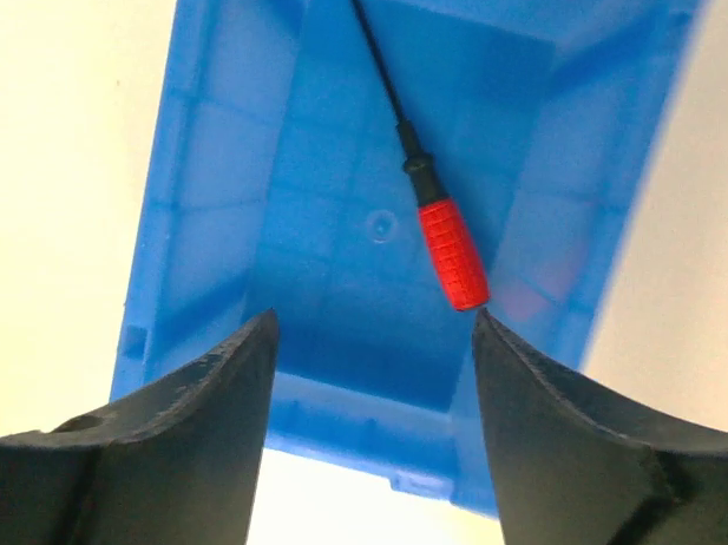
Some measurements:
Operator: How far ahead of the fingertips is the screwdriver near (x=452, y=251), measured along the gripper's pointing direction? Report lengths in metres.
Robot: About 0.079 metres.
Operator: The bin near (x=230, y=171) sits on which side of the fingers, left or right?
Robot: Left.
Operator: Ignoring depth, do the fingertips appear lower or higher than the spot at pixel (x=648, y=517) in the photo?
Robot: Higher.
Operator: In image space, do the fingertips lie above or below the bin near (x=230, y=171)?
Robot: Below.
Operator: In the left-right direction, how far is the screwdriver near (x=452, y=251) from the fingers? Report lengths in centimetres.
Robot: Right: 3.6 centimetres.
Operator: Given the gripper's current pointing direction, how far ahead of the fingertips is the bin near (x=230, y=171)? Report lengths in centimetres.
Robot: About 7.7 centimetres.
